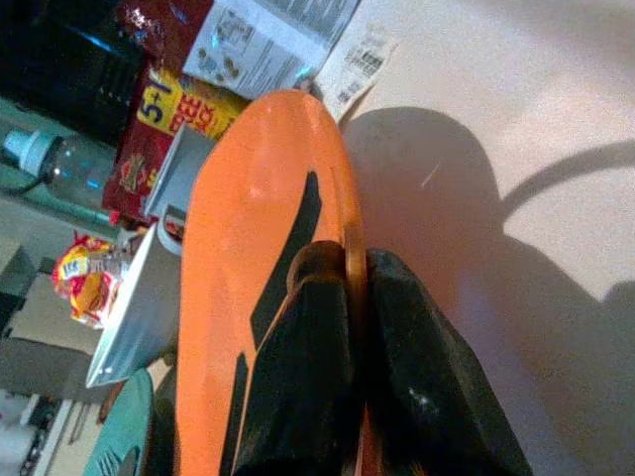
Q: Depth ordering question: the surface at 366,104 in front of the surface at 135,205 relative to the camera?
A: yes
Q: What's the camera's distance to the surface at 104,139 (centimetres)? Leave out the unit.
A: 56.5
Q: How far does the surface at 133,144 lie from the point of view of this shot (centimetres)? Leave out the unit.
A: 38.0
